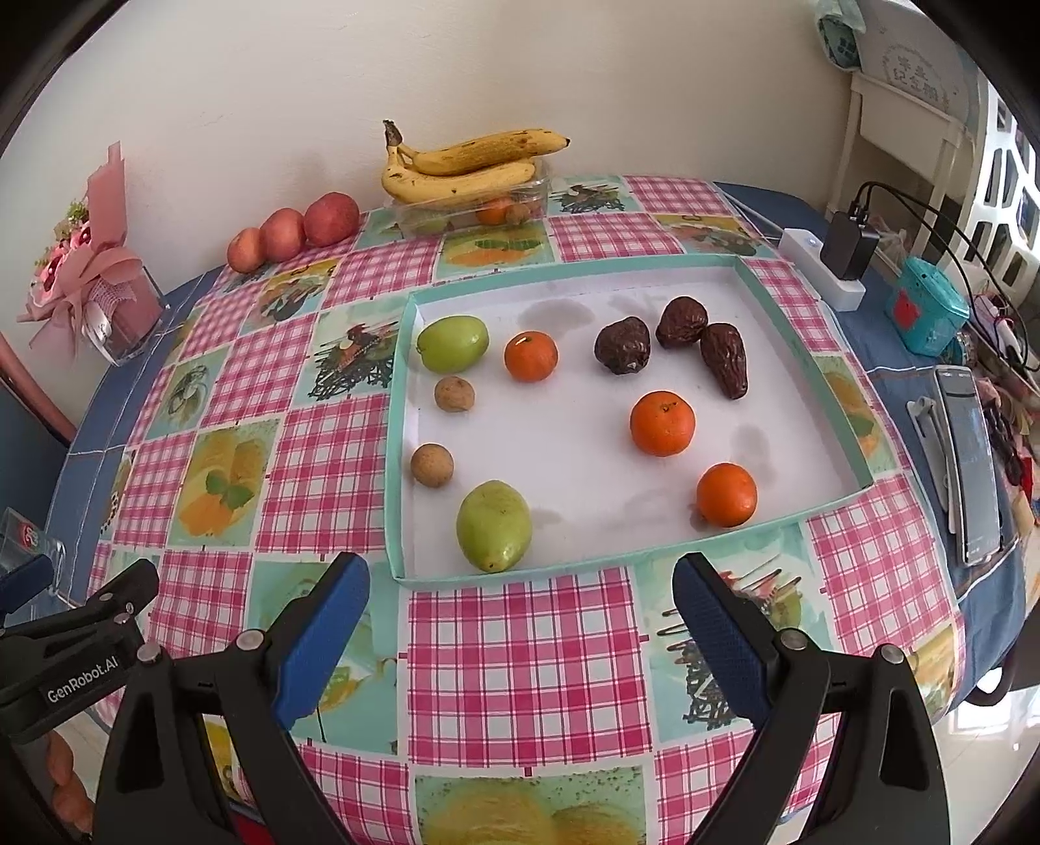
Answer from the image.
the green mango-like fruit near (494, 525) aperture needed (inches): 1.6
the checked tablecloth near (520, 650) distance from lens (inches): 7.3
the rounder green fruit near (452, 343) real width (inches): 1.9
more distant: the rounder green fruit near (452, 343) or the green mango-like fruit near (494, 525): rounder green fruit
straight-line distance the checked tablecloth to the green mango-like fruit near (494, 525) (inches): 2.7
